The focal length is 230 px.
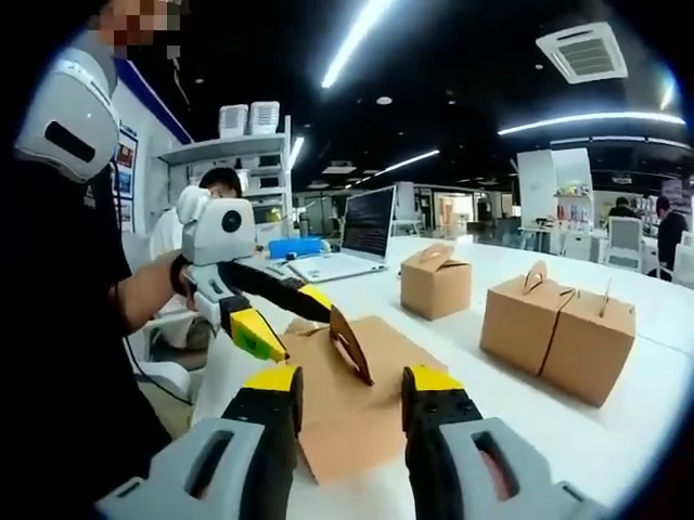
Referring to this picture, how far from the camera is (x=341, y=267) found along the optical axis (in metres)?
0.75

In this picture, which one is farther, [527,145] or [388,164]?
[388,164]

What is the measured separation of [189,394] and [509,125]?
4.80 metres

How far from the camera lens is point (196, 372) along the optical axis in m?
0.63

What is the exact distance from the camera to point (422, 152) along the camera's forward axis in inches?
180.15

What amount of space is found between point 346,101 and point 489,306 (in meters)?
3.58

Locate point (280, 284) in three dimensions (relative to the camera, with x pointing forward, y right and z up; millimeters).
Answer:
(214, -70, -22)

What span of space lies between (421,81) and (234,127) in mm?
2359

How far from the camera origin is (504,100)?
6.937 feet

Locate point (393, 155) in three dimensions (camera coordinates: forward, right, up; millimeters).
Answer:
(4935, 967, 2515)

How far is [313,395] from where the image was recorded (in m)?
0.11

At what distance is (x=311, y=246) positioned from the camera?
46.05 inches

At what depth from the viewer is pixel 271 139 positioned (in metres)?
1.97

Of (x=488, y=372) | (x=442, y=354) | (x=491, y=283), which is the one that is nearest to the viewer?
(x=488, y=372)

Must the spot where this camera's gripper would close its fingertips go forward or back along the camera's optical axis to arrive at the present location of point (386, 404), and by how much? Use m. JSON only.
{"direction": "back", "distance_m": 0.026}

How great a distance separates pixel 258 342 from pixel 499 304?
246 millimetres

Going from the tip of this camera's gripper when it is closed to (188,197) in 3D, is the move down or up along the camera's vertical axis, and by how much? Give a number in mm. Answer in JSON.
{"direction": "up", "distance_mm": 119}

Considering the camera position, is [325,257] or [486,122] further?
[486,122]

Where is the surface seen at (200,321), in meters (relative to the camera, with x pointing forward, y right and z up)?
(0.678, -0.554, -0.218)

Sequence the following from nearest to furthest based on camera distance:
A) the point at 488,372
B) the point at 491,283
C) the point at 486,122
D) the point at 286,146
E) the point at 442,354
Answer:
the point at 488,372
the point at 442,354
the point at 491,283
the point at 286,146
the point at 486,122

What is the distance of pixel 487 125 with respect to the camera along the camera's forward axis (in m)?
3.03

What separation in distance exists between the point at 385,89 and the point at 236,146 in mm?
2106

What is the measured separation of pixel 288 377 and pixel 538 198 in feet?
17.11

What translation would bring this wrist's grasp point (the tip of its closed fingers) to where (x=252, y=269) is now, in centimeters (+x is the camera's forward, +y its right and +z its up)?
(9.6, -11.6, 4.7)

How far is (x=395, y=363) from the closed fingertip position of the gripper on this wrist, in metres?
0.02

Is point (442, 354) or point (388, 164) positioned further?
point (388, 164)

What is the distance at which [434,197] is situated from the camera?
16.111 feet
